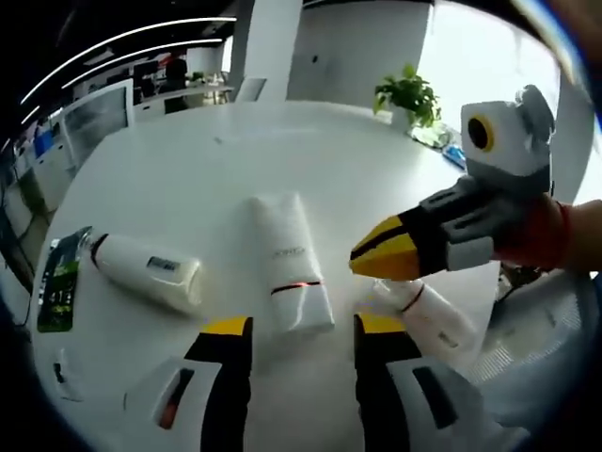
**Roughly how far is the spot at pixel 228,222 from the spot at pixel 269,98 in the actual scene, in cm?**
299.6 centimetres

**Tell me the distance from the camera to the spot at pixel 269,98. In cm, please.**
250.5 centimetres

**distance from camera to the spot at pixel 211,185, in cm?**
26.5 centimetres

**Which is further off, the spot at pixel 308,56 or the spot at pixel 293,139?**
the spot at pixel 308,56

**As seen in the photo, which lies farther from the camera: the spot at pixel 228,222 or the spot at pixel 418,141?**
the spot at pixel 418,141

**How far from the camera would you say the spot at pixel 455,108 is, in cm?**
148.3 centimetres

